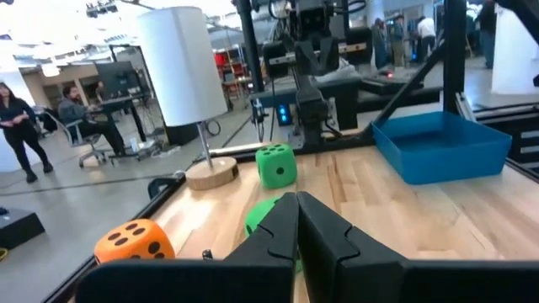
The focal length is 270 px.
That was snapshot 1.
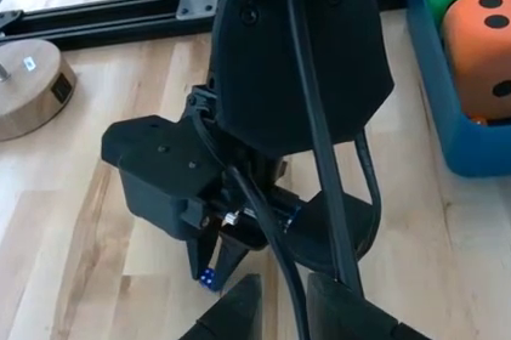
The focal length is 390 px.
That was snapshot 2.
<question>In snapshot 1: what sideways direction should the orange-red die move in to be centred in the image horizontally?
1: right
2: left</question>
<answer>1</answer>
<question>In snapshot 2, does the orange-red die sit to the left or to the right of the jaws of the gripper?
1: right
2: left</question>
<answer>1</answer>
